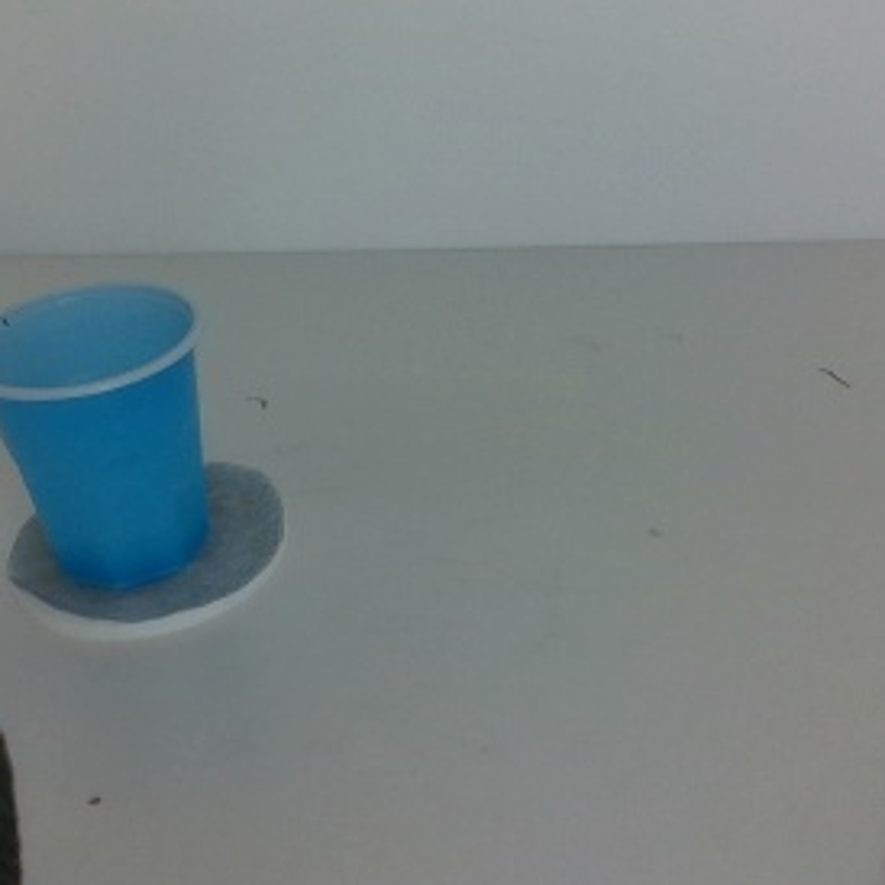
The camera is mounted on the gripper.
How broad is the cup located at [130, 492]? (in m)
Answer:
0.055 m
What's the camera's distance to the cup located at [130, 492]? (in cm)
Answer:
I'd say 42.3 cm.
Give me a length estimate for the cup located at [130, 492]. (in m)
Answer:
0.092 m, roughly.
